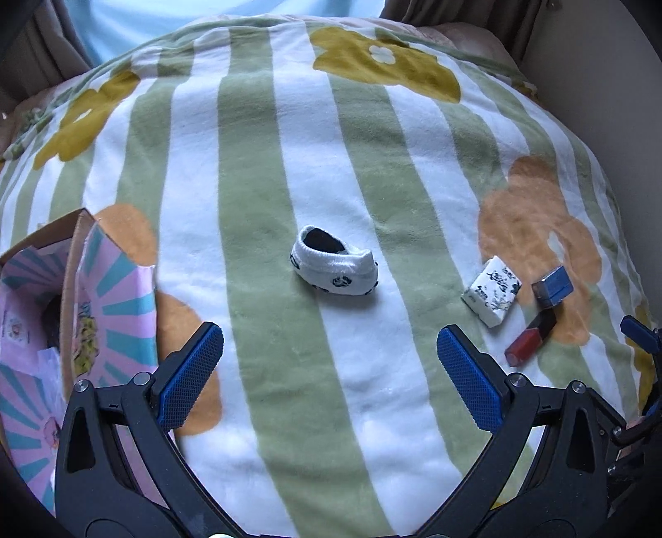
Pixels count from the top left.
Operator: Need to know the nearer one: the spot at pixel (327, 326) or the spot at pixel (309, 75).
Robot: spot at pixel (327, 326)
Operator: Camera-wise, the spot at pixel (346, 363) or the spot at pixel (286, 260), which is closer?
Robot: spot at pixel (346, 363)
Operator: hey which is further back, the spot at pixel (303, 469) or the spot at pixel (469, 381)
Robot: spot at pixel (303, 469)
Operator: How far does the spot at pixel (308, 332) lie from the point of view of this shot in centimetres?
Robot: 18.8
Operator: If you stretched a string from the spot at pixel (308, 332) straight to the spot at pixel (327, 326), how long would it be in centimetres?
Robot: 1.5
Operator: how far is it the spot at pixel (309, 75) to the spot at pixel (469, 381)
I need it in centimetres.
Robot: 34.3
